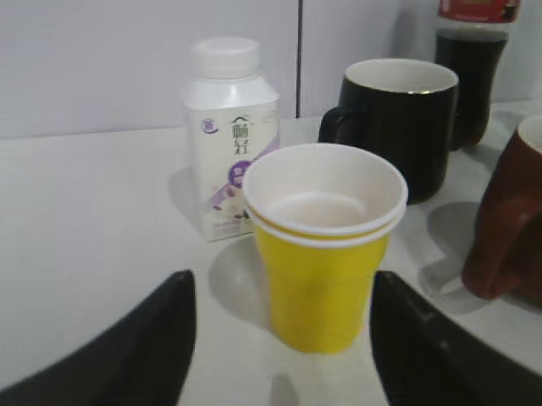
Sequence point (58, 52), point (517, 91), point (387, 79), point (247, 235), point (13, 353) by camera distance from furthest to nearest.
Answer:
point (517, 91) → point (58, 52) → point (387, 79) → point (247, 235) → point (13, 353)

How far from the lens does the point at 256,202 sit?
0.171m

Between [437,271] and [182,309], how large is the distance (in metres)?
0.191

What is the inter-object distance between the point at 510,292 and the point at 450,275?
0.101 ft

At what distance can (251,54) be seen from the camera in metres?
0.242

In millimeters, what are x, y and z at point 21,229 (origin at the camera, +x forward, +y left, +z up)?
(289, 171, -28)

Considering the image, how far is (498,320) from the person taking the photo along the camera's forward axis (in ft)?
0.709

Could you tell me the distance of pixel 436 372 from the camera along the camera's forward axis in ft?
0.248

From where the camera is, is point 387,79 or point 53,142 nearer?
point 387,79

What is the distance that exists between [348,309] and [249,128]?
11.8 centimetres

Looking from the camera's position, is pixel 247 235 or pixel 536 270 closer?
pixel 536 270

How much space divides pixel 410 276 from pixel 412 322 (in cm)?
16.9

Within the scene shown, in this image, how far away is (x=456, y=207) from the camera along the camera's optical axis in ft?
1.029

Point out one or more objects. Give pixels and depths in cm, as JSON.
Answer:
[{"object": "yellow cup", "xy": [323, 246], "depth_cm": 15.5}]

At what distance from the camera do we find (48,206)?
0.314m

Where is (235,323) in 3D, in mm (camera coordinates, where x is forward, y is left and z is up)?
(216, 18, -70)

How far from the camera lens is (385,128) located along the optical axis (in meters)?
0.287

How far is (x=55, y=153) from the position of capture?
0.391 meters
